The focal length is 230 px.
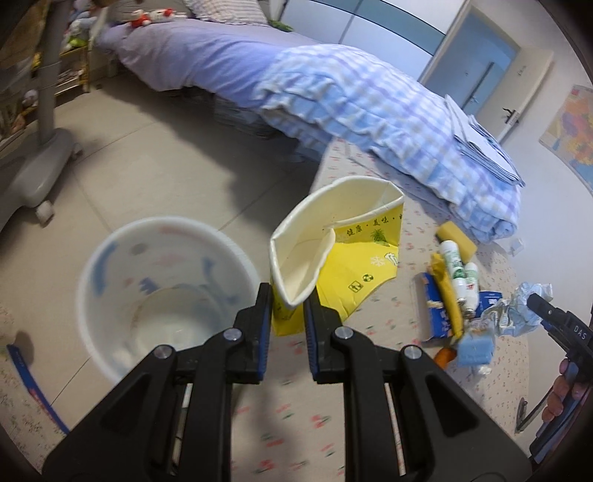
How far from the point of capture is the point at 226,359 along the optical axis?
2.50 inches

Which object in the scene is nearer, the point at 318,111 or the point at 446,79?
the point at 318,111

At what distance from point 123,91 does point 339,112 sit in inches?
48.34

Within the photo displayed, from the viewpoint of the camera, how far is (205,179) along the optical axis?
0.673 m

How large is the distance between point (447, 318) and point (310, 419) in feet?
0.713

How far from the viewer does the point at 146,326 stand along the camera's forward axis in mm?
290

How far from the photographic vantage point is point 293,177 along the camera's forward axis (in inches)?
32.29

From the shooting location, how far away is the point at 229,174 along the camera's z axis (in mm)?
718

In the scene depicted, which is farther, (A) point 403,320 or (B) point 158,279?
(B) point 158,279

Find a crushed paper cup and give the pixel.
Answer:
[333, 259]

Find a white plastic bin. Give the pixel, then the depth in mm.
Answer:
(162, 292), 330 mm

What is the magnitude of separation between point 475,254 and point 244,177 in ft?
2.346

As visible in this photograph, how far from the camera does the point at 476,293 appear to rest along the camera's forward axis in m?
0.271

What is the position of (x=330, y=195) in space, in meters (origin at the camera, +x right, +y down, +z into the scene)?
(0.025, -0.022, 0.129)

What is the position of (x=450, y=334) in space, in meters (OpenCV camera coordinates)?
(0.214, 0.133, 0.220)

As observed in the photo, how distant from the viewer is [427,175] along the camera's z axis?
377 mm

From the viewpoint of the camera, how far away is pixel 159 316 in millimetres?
313

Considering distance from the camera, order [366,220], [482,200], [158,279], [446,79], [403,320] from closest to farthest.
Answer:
1. [366,220]
2. [403,320]
3. [158,279]
4. [482,200]
5. [446,79]

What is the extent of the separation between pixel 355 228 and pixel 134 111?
1117mm
